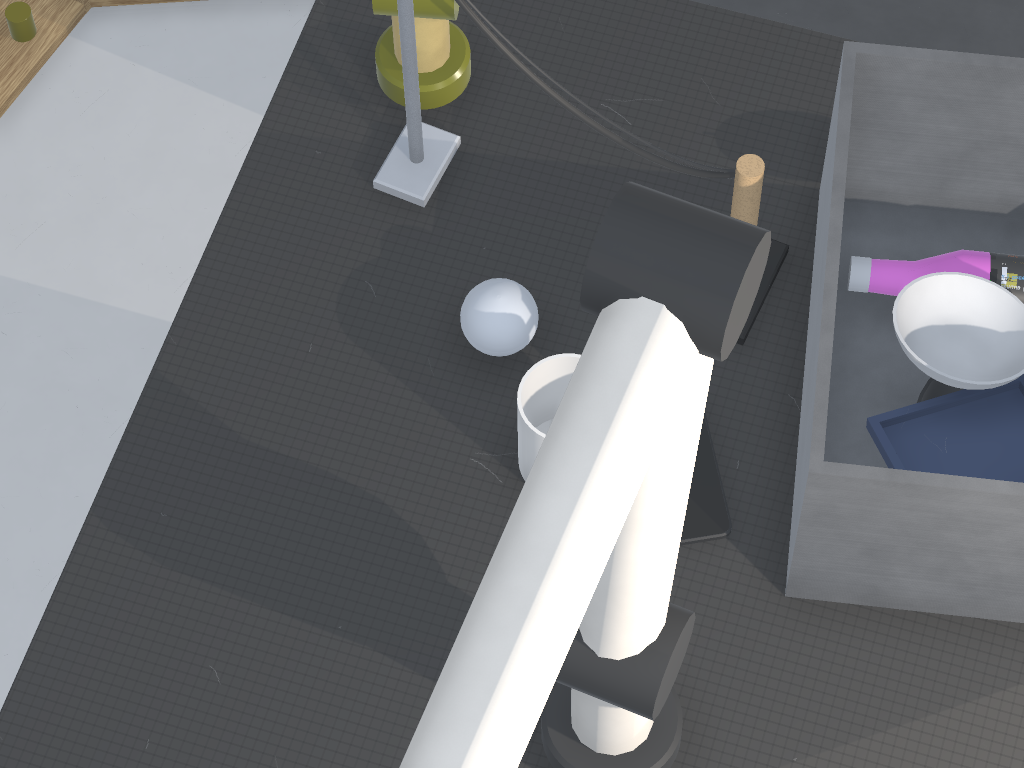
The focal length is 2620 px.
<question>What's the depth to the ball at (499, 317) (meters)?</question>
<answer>2.20</answer>
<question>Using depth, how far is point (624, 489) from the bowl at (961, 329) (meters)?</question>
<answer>0.72</answer>
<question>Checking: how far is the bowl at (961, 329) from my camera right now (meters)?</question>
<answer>2.20</answer>
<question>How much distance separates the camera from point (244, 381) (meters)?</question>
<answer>2.24</answer>
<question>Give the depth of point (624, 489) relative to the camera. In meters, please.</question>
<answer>1.56</answer>
